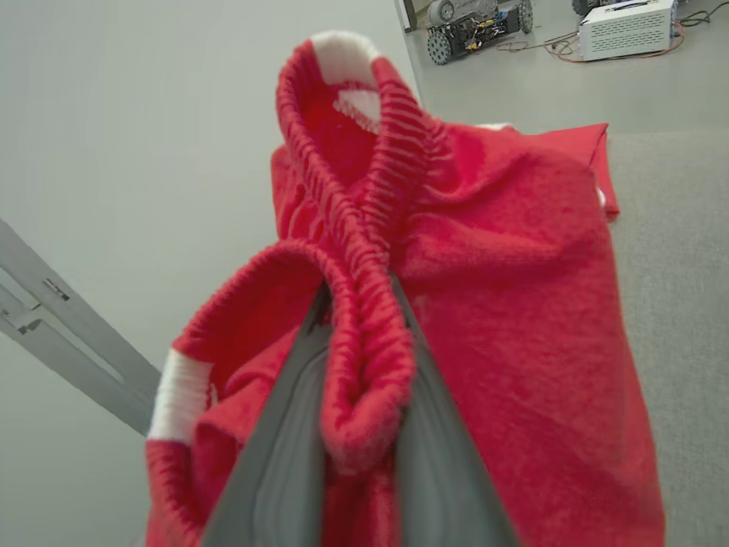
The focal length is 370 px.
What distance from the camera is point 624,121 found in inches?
49.31

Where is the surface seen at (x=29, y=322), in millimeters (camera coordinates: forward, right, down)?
(411, -400, 59)

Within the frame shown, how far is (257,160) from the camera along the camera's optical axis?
642 mm

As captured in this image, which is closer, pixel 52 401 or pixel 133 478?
pixel 52 401

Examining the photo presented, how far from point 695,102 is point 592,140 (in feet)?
3.75

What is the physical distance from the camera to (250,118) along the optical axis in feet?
2.03

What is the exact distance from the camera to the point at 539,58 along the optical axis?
6.256 ft

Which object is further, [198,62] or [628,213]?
[198,62]

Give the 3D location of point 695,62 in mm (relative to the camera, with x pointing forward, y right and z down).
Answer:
(1364, 1248, -794)

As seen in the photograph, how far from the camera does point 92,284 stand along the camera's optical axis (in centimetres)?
46.0

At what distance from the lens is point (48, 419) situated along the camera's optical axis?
1.438 feet

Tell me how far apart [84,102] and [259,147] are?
0.27 metres

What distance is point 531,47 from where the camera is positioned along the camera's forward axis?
2.07m

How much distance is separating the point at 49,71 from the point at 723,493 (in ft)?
2.26

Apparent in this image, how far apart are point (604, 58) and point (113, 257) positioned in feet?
6.63

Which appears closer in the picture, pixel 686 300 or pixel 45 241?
pixel 686 300

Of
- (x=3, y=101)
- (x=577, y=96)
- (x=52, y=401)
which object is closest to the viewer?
(x=3, y=101)

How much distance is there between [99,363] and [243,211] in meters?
0.31

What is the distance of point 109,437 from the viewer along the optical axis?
1.645 ft

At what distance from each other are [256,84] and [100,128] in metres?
0.27

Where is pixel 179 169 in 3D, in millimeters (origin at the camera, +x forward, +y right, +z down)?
(532, -277, -157)

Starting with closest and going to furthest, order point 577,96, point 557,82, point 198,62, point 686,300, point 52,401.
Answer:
1. point 686,300
2. point 52,401
3. point 198,62
4. point 577,96
5. point 557,82

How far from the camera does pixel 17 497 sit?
1.371 feet
